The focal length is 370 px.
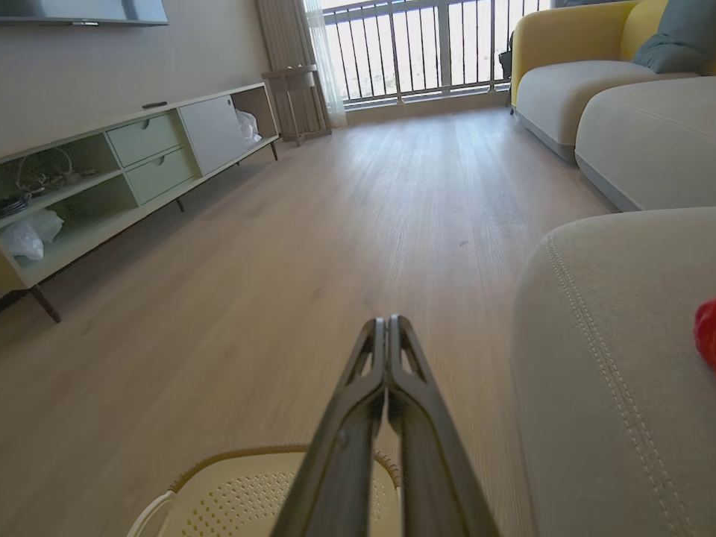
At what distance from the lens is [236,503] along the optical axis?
0.462 m

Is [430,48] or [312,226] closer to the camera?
[312,226]

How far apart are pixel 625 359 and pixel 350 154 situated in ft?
7.585

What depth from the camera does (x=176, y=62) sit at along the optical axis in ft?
6.952

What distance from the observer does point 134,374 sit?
92.0cm

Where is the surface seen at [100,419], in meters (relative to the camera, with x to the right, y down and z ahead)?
(-0.547, 0.321, 0.808)

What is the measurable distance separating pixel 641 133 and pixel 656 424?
3.289 feet

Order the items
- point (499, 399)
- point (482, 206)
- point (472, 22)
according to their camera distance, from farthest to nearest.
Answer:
point (472, 22) > point (482, 206) > point (499, 399)

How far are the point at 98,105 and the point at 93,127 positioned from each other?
486 mm

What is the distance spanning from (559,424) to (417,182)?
149.5 centimetres

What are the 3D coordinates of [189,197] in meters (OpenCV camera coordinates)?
(-0.990, -0.420, 2.238)

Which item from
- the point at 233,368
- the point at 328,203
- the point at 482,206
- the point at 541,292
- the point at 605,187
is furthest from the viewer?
the point at 328,203

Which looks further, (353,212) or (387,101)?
(387,101)

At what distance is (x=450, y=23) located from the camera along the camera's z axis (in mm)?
2862

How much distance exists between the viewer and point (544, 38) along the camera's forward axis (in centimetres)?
207.5

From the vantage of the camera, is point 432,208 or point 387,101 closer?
point 432,208

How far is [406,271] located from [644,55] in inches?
56.88

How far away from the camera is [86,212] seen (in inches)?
61.28

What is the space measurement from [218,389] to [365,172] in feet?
4.791

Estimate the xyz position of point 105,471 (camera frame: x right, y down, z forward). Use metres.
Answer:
(-0.458, 0.370, 0.686)

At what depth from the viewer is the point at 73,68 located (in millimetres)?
1560

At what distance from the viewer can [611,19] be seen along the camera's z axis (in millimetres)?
1889

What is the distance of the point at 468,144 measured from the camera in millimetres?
2112
